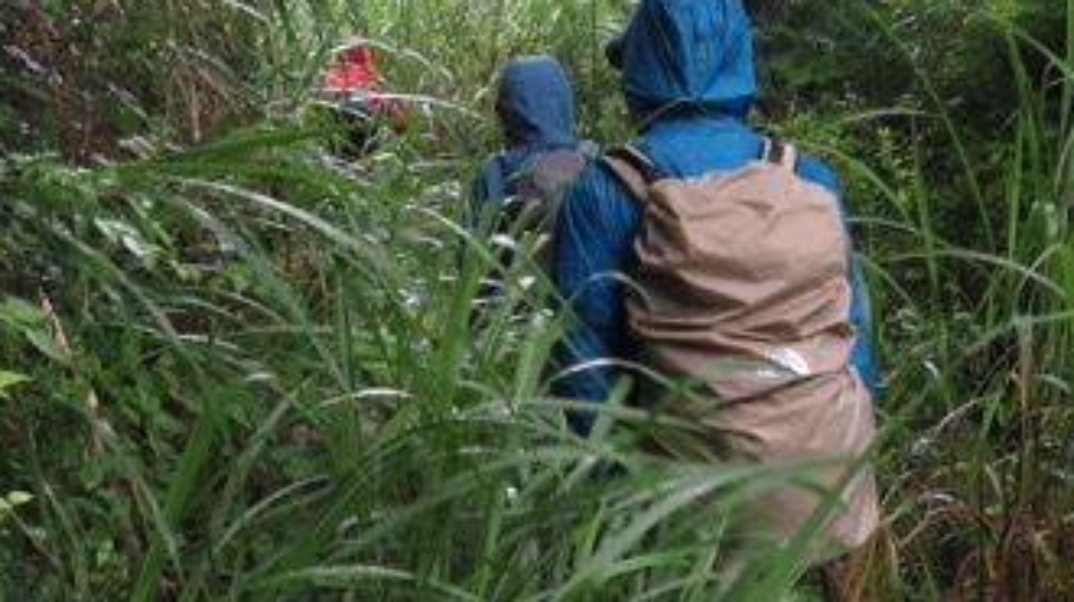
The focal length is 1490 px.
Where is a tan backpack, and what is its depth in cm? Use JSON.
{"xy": [756, 333], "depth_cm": 180.4}
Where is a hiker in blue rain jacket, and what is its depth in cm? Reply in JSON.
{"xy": [678, 144], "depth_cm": 200.8}
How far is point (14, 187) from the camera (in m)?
1.500
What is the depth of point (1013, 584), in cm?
150.3
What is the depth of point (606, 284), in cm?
192.1
